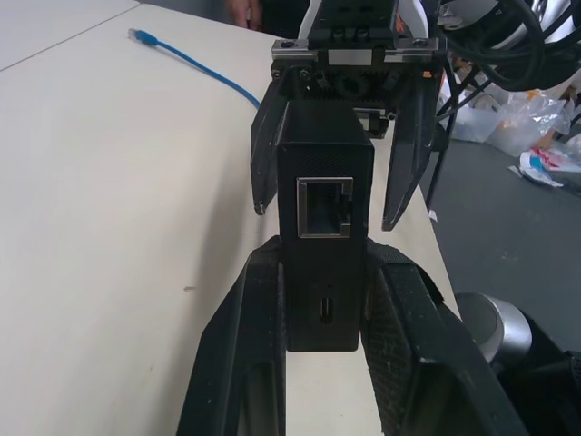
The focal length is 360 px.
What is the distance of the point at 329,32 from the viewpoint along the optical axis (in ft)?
0.499

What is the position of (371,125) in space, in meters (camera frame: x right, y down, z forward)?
(0.037, -0.043, 0.165)

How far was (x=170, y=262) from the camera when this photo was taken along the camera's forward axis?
20.5 cm

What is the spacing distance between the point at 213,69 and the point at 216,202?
235 millimetres

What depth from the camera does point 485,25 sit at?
0.795ft

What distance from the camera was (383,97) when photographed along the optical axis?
157mm

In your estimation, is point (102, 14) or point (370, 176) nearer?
point (370, 176)

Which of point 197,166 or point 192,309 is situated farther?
point 197,166

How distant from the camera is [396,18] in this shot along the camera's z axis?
15.8 centimetres

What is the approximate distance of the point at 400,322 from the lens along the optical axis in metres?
0.062

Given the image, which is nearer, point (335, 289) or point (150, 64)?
point (335, 289)

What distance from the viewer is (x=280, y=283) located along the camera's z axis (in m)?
0.076

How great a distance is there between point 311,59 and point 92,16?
1.446 feet

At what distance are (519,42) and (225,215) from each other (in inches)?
8.96

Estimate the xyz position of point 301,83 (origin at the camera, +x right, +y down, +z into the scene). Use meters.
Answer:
(0.005, -0.061, 0.160)

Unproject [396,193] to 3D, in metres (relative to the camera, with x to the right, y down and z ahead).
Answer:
(0.037, -0.009, 0.124)

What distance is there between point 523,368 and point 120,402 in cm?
34.9

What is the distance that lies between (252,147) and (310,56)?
4.7 centimetres

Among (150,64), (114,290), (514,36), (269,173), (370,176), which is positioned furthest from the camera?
(150,64)

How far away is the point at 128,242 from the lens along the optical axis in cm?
20.8

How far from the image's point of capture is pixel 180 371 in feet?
0.536

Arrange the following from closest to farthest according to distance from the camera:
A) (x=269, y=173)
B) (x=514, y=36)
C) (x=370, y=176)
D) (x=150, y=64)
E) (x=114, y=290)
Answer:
(x=370, y=176) < (x=269, y=173) < (x=114, y=290) < (x=514, y=36) < (x=150, y=64)
